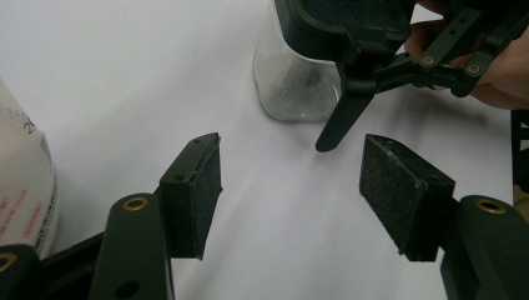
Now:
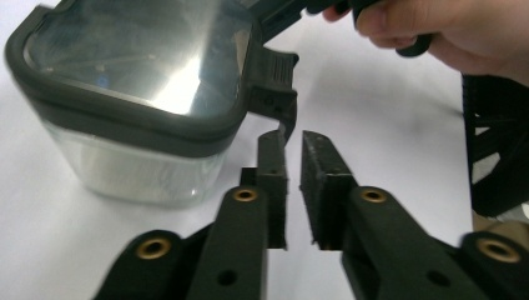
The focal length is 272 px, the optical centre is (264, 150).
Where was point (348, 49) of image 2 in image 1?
hidden
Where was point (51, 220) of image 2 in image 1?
[195, 114]
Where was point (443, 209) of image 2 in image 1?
[486, 158]
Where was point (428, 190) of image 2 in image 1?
[473, 142]
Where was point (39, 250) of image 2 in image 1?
[189, 130]
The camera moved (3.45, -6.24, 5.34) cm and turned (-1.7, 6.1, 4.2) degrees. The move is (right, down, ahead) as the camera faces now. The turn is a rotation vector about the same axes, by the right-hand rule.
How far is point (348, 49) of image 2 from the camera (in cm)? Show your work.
In image 1: hidden, so can't triangulate
Depth by eye ≈ 28.2 cm
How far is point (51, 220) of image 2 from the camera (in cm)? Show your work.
In image 1: (195, 114)
Lens distortion: small
Without the rotation = (195, 114) rotated by (1.7, -6.1, -4.2) degrees = (160, 111)
Parallax in x = 160 - 51 = 109 px
Pixels from centre = 160 - 264 = -104 px
Depth = (focal length · move right - pixels from centre · move ahead) / parallax = (272 · 3.45 - (-104) · 5.34) / 109 = (938.4 - (-555.36)) / 109 = 1493.76 / 109 = 13.7 cm
